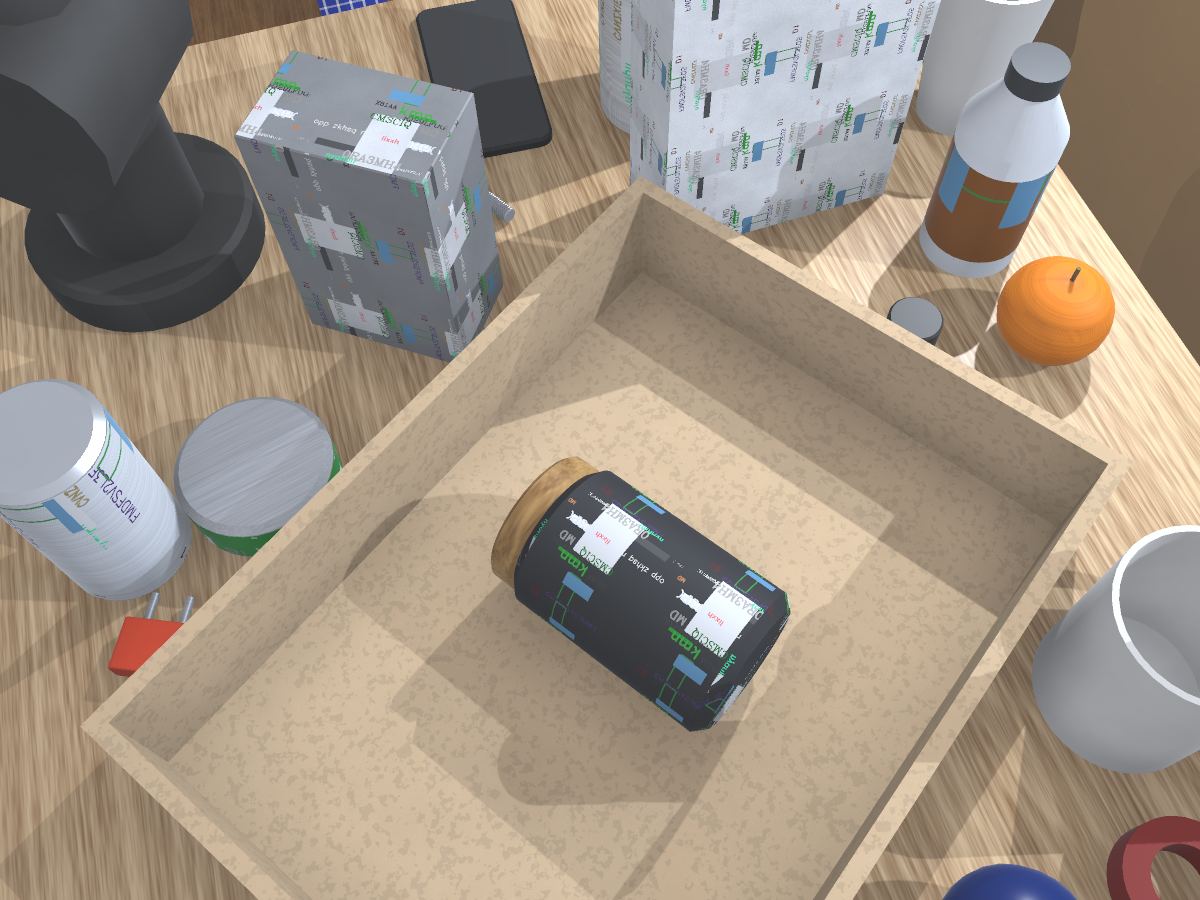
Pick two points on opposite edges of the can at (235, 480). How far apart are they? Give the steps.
Actual size ≈ 8.4 cm
Edge pixels: (194, 522), (307, 409)
Apparent size = sqrt((307 - 194)^2 + (522 - 409)^2) = 160 px
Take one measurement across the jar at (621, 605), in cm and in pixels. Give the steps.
Actual size ≈ 7.7 cm
Edge pixels: (587, 653), (683, 522)
Apparent size = sqrt((683 - 587)^2 + (653 - 522)^2) = 162 px
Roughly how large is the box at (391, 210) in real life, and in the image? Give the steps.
Actual size ≈ 13.7 cm
Edge pixels: (251, 177), (495, 235)
Apparent size = sqrt((495 - 251)^2 + (235 - 177)^2) = 251 px
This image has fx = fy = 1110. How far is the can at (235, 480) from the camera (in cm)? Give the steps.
Depth = focal length * actual size / apparent size = 1110 * 8.4 / 160 = 58.3 cm
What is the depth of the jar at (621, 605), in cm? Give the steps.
Depth = focal length * actual size / apparent size = 1110 * 7.7 / 162 = 52.8 cm
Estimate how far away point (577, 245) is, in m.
0.605
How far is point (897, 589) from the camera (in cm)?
58.1
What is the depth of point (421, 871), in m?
0.517
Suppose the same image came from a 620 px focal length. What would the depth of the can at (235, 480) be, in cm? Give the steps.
Depth = focal length * actual size / apparent size = 620 * 8.4 / 160 = 32.5 cm
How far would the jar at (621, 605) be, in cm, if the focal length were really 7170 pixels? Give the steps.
Depth = focal length * actual size / apparent size = 7170 * 7.7 / 162 = 340.8 cm
